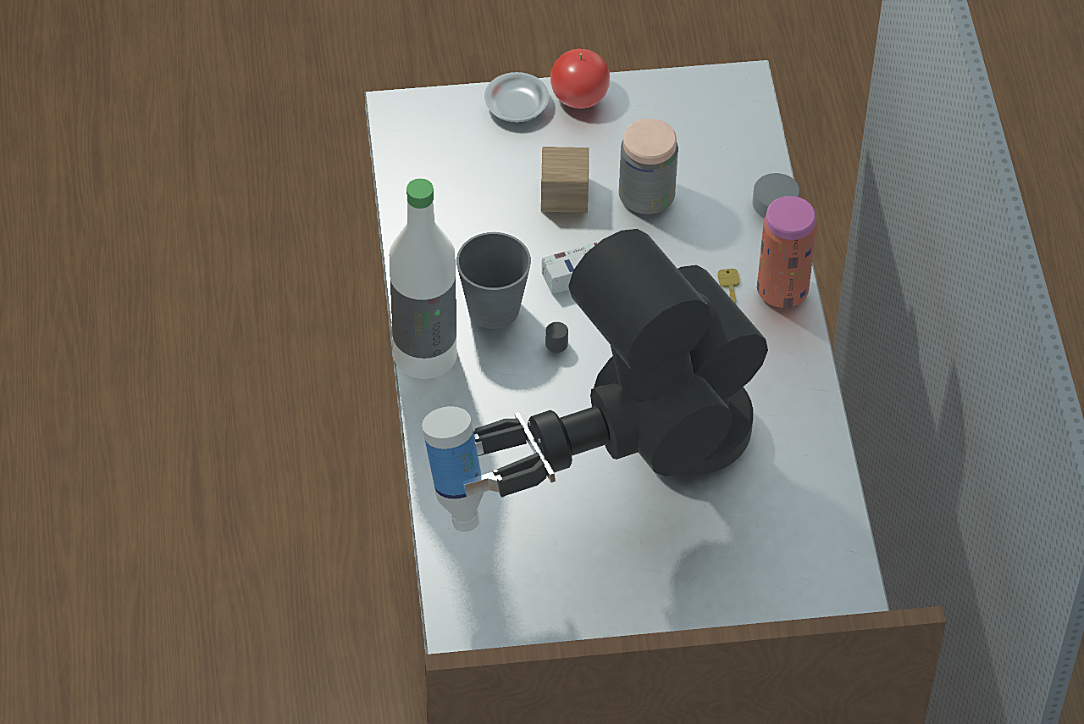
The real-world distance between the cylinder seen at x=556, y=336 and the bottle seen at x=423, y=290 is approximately 0.2 m.
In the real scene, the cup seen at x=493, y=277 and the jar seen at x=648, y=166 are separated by 0.2 m, point to point.
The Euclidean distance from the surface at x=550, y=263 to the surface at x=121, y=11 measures 1.8 m.
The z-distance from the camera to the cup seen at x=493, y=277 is 3.7 m.
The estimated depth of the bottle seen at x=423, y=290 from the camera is 3.5 m.
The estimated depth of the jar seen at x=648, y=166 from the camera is 3.7 m.
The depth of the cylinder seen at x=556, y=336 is 3.6 m.
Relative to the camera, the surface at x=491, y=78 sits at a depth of 5.2 m.
